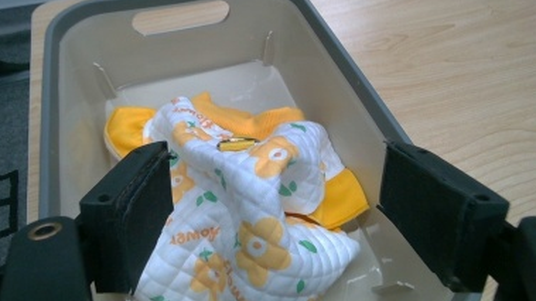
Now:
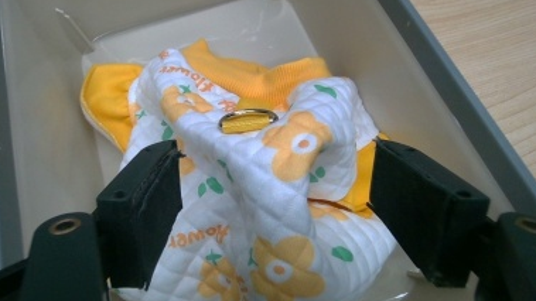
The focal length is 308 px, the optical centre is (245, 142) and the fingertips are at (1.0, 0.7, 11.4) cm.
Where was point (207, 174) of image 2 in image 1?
[204, 189]
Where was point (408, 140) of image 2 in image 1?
[368, 175]
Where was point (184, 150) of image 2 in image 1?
[187, 172]
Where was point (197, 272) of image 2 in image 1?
[191, 268]
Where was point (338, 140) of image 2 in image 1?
[304, 158]
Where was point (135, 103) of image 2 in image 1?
[148, 137]
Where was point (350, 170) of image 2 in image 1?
[316, 187]
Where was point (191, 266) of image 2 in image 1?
[186, 262]
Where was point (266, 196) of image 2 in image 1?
[249, 188]
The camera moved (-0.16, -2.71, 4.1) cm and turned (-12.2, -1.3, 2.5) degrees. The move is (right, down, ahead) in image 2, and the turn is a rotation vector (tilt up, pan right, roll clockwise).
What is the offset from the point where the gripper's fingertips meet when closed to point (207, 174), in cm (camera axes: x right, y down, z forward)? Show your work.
Same point in image 1: (204, 189)
Lens distortion: small
Without the rotation = (204, 189) rotated by (12.2, 1.3, -2.5) degrees = (212, 125)
Parallax in y = 125 − 174 = -49 px
Pixels from centre = 125 − 142 = -17 px
Depth = (focal length × move down − pixels from centre × move ahead) / parallax = (308 × (-2.71) − (-17) × 4.1) / (-49) = (-834.68 − (-69.7)) / (-49) = -764.98 / (-49) = 15.6 cm
Right of the camera = (x − centre x) × depth / focal length = (207 − 245) × 15.6 / 308 = -1.9 cm
Down from the camera = (y − centre y) × depth / focal length = (174 − 142) × 15.6 / 308 = 1.6 cm
Offset = (right, down, depth) − fingertips = (-1.9, 1.6, 15.6) − (1.0, 0.7, 11.4) = (-2.9, 0.9, 4.2) cm
Between the fingers? no
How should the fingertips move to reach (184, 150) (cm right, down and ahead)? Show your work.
Same point in image 1: (187, 172)
Lens distortion: small
Without the rotation = (187, 172) rotated by (12.2, 1.3, -2.5) degrees = (194, 109)
Parallax in y = 109 − 150 = -41 px
Pixels from centre = 109 − 142 = -33 px
Depth = (focal length × move down − pixels from centre × move ahead) / parallax = (308 × (-2.71) − (-33) × 4.1) / (-41) = (-834.68 − (-135.3)) / (-41) = -699.38 / (-41) = 17.1 cm
Right of the camera = (x − centre x) × depth / focal length = (184 − 245) × 17.1 / 308 = -3.4 cm
Down from the camera = (y − centre y) × depth / focal length = (150 − 142) × 17.1 / 308 = 0.4 cm
Offset = (right, down, depth) − fingertips = (-3.4, 0.4, 17.1) − (1.0, 0.7, 11.4) = (-4.4, -0.3, 5.7) cm
Between the fingers? no
